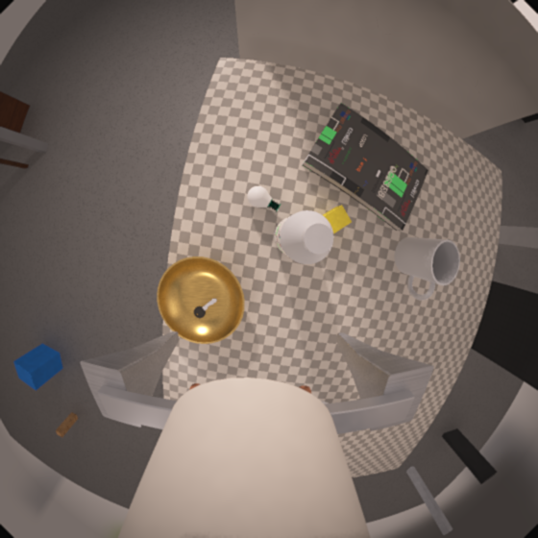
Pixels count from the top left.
Q1. Please report the distance between the lens and the key. Report lengths in cm. Format: JSON
A1. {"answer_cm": 38.4}

Q2. how to center the jaws on the book? left or right, up or down, how much
Report lengths in cm. Format: JSON Count right and down as positive.
A2. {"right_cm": 18.3, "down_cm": -17.7}

Q3. How far do I need to slide sideways to line up with the bowl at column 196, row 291? Report lengths in cm. Format: JSON Count right as positive.
A3. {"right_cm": -11.3}

Q4. With 30 centimeters more along my pointing direction, would I still be short of the mug? Format: JSON
A4. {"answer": false}

Q5. Is the block sitting left or right of the fingertips? Format: JSON
A5. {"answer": "right"}

Q6. How far in front of the end effector tip, along its axis, is the block? Report lengths in cm. Format: JSON
A6. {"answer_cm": 22.5}

Q7. Determine the left-right offset of the key from the fingertips. Report lengths in cm. Format: JSON Positive means right.
A7. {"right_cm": -10.4}

